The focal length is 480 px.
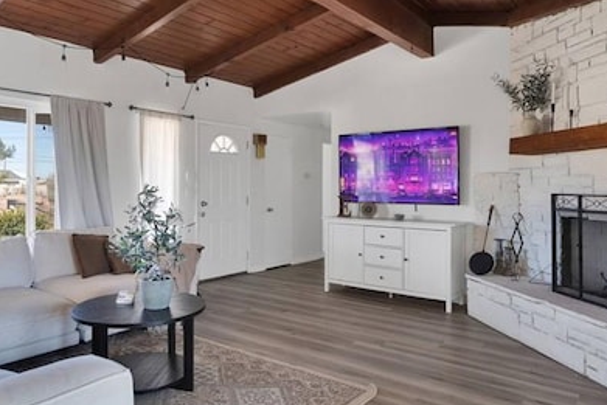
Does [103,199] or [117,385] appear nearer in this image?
[117,385]

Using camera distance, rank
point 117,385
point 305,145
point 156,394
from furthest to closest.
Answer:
point 305,145
point 156,394
point 117,385

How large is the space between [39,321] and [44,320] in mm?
32

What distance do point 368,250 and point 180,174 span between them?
235cm

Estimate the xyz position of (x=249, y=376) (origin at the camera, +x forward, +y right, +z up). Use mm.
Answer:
(3176, -364, -1127)

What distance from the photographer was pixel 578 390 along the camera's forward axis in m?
3.11

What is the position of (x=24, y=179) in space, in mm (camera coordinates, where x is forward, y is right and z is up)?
(4275, -2619, 219)

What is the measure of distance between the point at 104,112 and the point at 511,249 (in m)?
4.24

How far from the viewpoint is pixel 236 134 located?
21.0 ft

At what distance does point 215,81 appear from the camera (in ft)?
19.9

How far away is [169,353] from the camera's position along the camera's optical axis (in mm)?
3229

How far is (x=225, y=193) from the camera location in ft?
20.6

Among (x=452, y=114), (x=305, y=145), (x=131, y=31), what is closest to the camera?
(x=131, y=31)

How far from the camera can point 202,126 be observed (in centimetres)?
592

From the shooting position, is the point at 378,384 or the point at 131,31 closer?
the point at 378,384

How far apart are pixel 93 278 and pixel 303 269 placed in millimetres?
3654

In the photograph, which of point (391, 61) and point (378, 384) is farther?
point (391, 61)

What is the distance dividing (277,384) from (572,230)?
2644 mm

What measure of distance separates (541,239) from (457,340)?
4.17ft

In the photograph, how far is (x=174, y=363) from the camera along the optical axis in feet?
10.2

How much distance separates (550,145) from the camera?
12.9 ft

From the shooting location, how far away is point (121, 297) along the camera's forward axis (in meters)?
3.07

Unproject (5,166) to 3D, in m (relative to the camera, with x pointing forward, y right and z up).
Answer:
(4.16, -2.73, 0.33)
